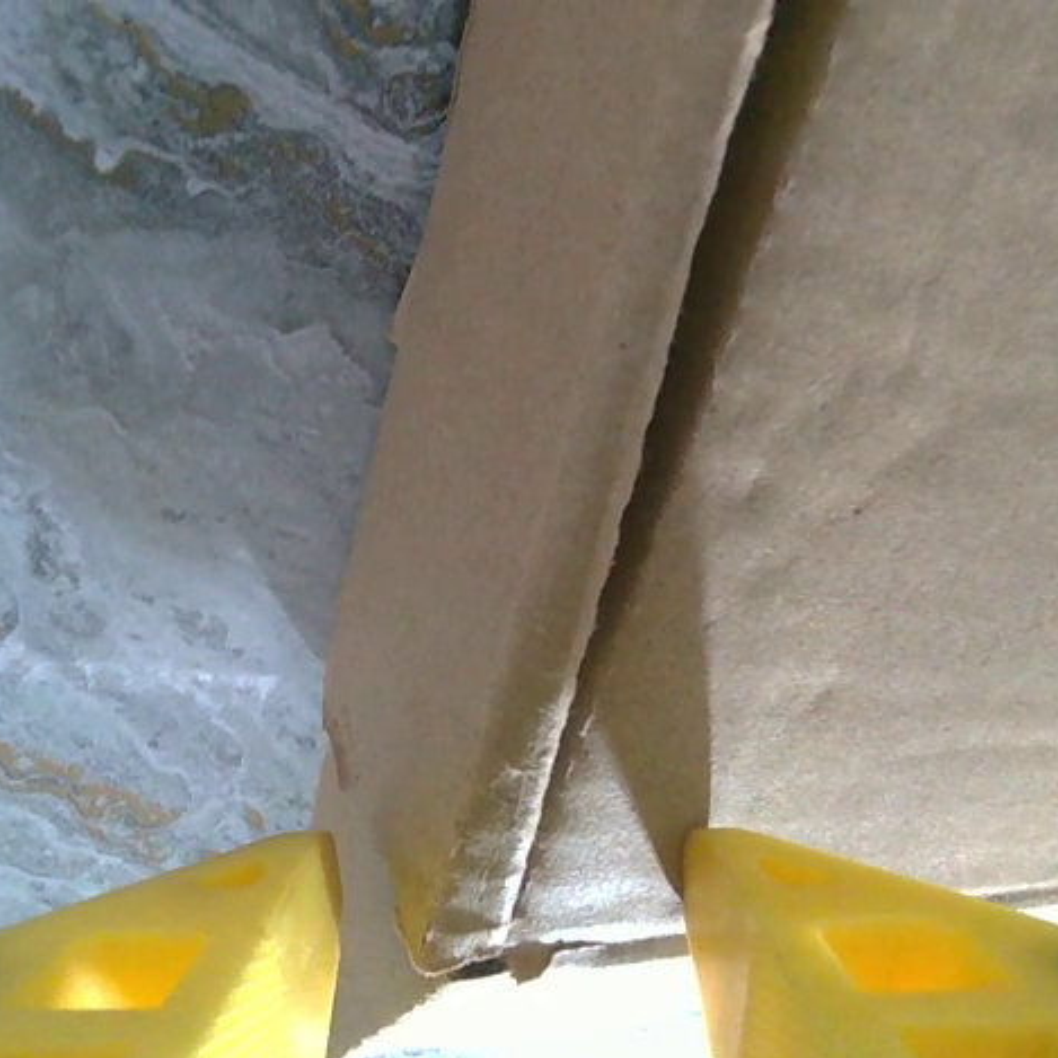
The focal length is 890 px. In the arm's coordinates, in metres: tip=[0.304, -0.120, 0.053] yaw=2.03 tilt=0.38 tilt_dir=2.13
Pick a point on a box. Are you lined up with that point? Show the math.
Box: at (783, 517)
Where the gripper would land: (508, 875)
Offset right in the picture: about 0.023 m
Offset up in the picture: about 0.040 m
Picture right, in the arm's axes = (cos(yaw), sin(yaw)) = (cos(2.03), sin(2.03)) = (-0.443, 0.896)
Picture up, in the arm's axes = (-sin(yaw), cos(yaw)) = (-0.896, -0.443)
Move = offset right * picture right + offset up * picture up = 0.023 * (-0.443, 0.896) + 0.040 * (-0.896, -0.443) = (-0.046, 0.003) m
Target = tip + move = (0.304, -0.120) + (-0.046, 0.003) = (0.258, -0.117) m
Distance to move = sqrt((-0.046)^2 + 0.003^2) = 0.046 m
Lined up (within 0.02 m)? 0.046 >= 0.02, so no
